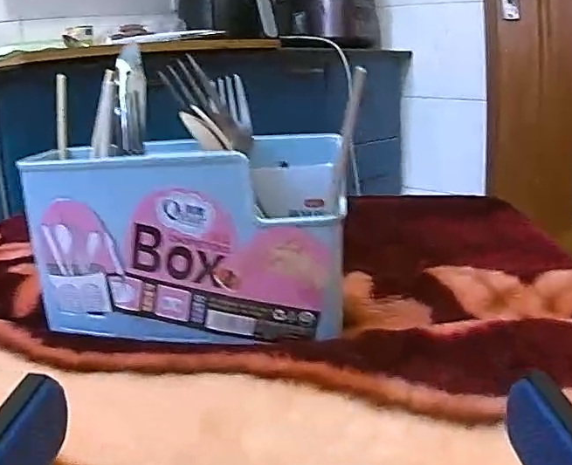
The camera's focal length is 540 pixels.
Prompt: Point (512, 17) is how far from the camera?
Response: I'd estimate 1.259 metres.

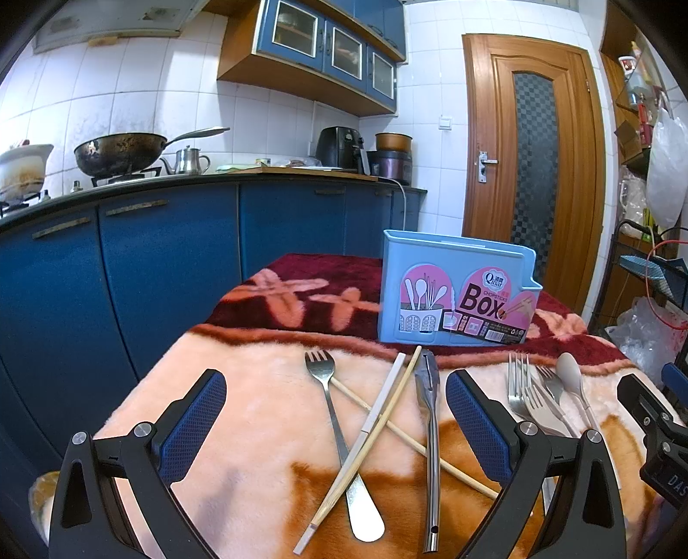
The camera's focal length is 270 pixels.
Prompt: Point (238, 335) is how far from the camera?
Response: I'd estimate 0.255 metres.

